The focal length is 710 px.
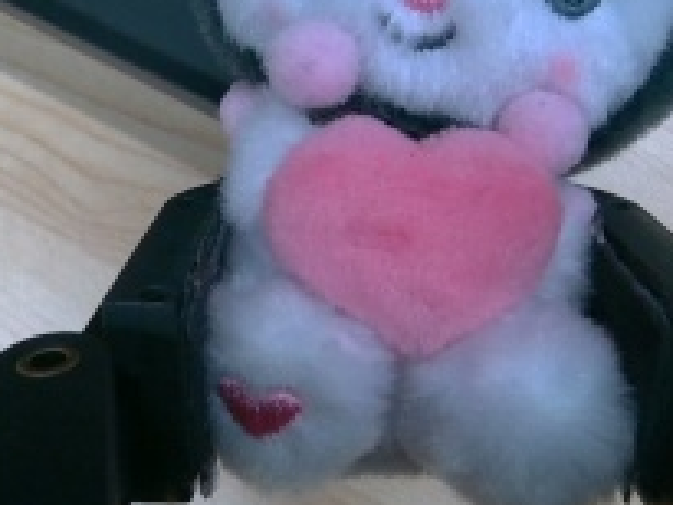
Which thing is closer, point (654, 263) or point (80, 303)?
point (654, 263)

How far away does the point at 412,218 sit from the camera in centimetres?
7.0

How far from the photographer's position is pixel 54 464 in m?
0.058

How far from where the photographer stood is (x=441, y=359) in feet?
0.243

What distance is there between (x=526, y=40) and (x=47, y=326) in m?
0.157

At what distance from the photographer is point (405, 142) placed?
7.3 cm

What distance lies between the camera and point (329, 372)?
74 mm

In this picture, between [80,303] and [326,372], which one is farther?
[80,303]

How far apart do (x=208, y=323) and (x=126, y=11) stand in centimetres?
13.8

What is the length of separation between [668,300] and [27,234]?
6.44 inches

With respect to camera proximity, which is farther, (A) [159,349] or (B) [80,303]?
(B) [80,303]

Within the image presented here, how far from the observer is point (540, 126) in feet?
0.240

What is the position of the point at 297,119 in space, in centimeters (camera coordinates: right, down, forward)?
(-0.4, -1.5, 8.0)

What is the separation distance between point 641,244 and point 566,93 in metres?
0.025

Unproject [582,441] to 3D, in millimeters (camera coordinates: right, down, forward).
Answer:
(25, 19, 72)

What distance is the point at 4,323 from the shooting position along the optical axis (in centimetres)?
18.9

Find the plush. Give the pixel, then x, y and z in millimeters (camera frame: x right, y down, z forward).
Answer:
(425,168), at (9, -8, 71)

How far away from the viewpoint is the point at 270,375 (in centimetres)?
7.5
